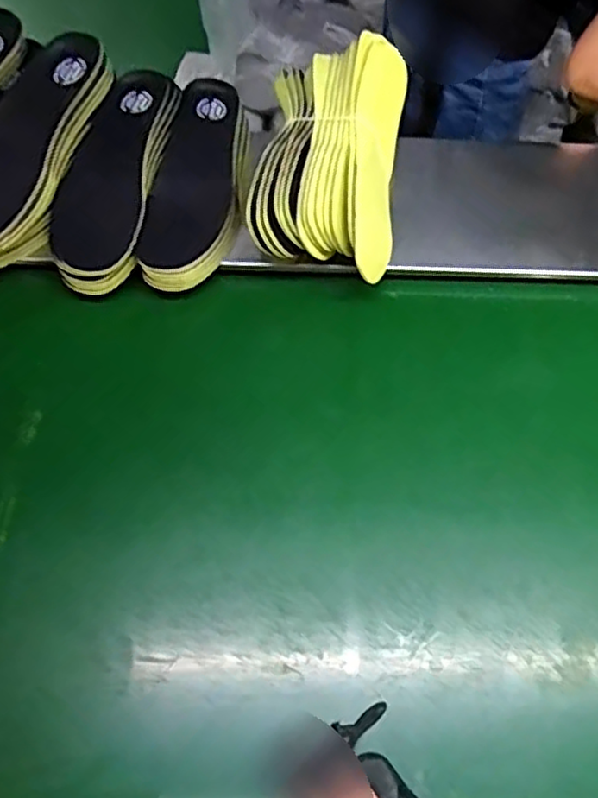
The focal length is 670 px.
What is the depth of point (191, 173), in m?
0.794
